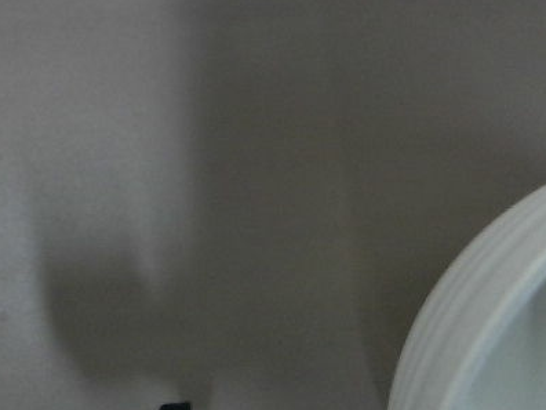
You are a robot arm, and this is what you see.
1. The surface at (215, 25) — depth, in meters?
0.159 meters
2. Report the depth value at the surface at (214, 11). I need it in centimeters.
15.9 centimeters
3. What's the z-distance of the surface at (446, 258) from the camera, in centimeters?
18.0 centimeters
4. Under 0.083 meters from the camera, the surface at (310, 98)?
nope
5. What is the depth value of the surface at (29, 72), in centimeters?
15.3 centimeters
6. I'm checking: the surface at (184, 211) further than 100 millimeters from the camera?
yep
